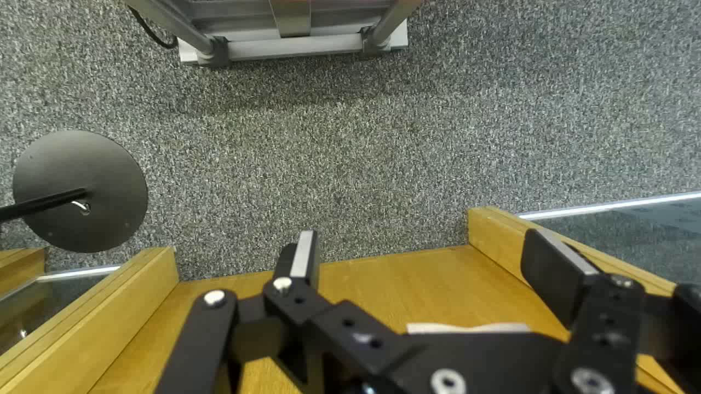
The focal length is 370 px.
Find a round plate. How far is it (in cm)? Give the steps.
Location: (69, 160)
Edges: (80, 131), (80, 251)
Span in pixels = 251 − 131 = 120 px
Actual span ≈ 34.7 cm
Distance = focal length × actual span ÷ span in pixels = 370 × 34.7 ÷ 120 = 107.0 cm
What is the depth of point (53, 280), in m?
1.08
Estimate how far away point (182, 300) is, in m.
1.01
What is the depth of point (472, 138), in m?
1.15
